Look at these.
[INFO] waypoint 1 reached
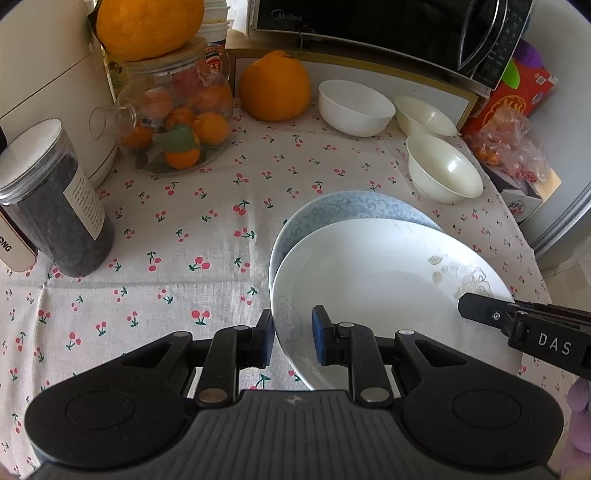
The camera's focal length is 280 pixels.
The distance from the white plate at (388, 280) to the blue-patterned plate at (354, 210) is 6.8 cm.
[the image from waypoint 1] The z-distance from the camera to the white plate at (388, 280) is 20.2 cm.
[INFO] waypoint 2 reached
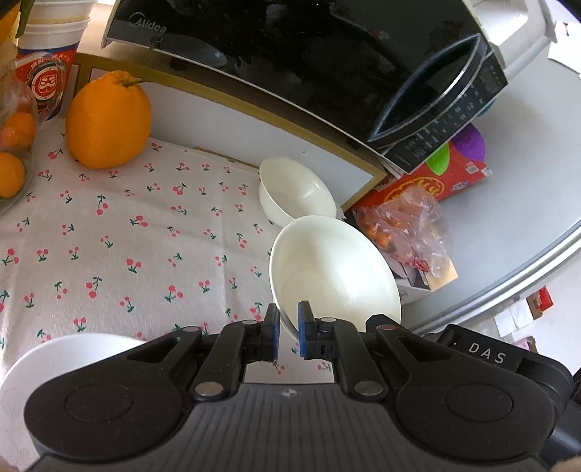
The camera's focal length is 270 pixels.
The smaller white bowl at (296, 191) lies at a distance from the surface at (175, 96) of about 20.5 cm.
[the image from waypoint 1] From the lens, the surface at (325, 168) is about 30.5 cm away.
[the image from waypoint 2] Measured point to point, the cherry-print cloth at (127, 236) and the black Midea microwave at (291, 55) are 23.2 cm apart.
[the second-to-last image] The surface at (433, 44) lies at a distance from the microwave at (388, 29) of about 8.3 cm.
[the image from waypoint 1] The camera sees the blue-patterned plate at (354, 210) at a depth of 23.1 cm.
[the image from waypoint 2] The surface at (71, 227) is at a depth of 17.7 cm.
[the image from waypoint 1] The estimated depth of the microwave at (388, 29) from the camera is 27.2 cm.
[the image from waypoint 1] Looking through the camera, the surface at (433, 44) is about 28.8 cm away.
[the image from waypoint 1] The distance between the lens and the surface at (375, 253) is 20.7 cm.
